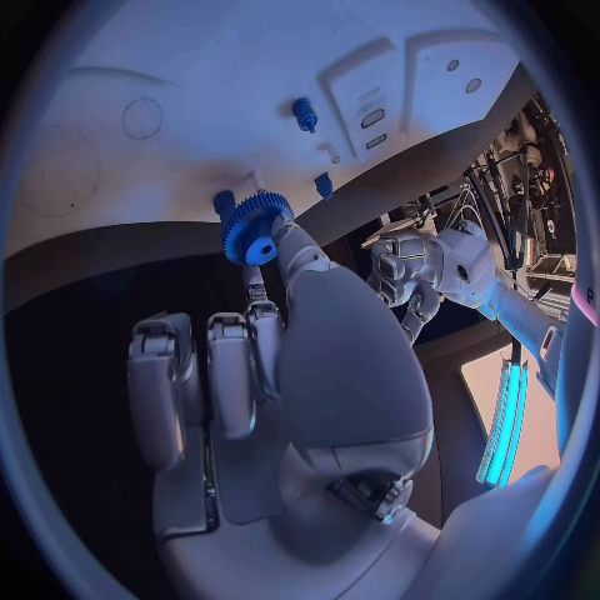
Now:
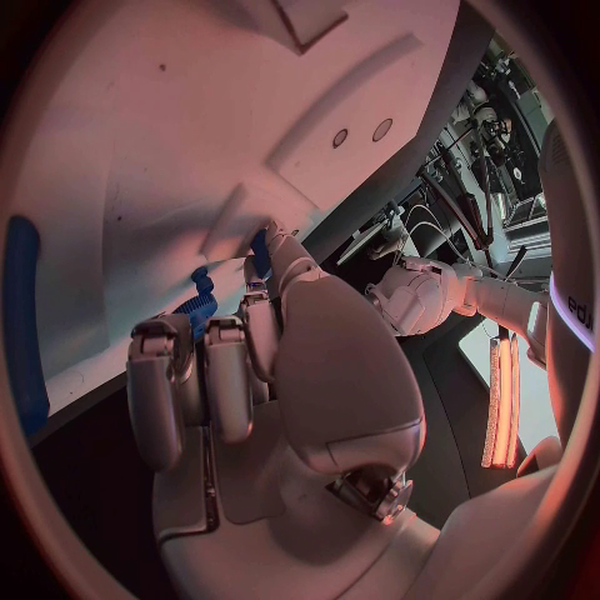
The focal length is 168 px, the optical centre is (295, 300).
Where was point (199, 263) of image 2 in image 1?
[310, 89]
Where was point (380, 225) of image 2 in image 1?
[412, 221]
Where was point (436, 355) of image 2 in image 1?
[436, 371]
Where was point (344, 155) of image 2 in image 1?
[446, 83]
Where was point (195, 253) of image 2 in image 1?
[318, 70]
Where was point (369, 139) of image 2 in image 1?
[462, 84]
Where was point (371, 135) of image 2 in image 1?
[465, 82]
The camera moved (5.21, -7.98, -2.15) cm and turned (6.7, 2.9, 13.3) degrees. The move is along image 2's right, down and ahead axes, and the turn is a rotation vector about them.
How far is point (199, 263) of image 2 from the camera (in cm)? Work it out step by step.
In image 1: (310, 89)
Lens distortion: too large to triangulate
Estimated depth ≈ 11.2 cm
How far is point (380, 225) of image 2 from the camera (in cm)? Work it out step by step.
In image 1: (412, 221)
Lens distortion: too large to triangulate
Estimated depth ≈ 131.8 cm
